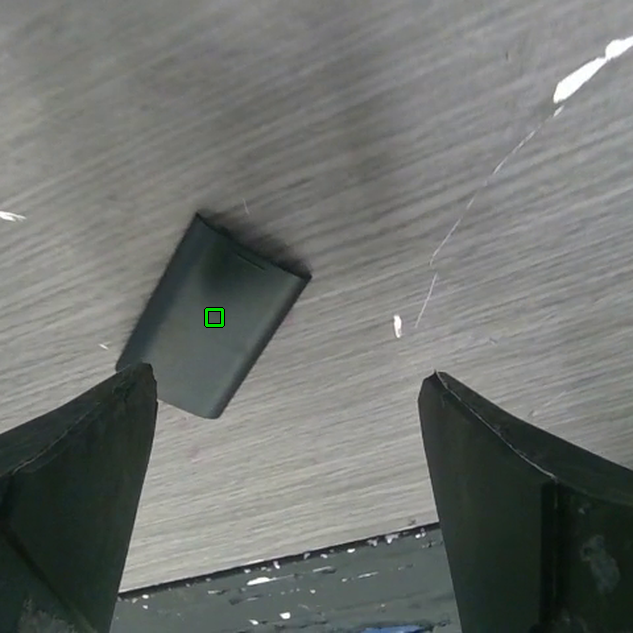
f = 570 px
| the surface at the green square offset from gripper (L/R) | 24 mm left. |
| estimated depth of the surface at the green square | 181 mm. |
